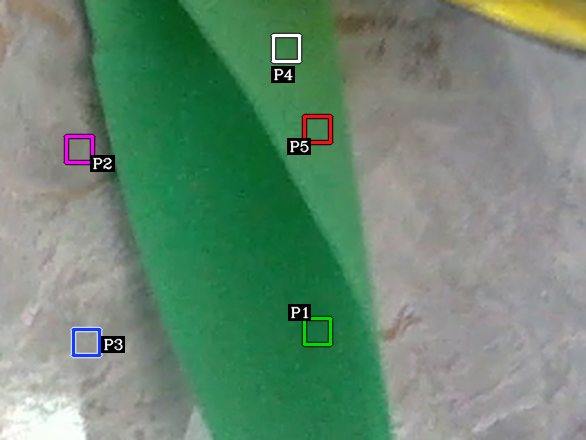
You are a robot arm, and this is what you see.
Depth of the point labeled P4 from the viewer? 0.118 m
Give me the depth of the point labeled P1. 0.121 m
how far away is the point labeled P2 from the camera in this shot 0.104 m
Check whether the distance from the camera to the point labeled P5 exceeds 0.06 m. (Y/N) Y
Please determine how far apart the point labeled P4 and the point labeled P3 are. 0.046 m
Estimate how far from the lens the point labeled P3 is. 0.105 m
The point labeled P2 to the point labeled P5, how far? 0.034 m
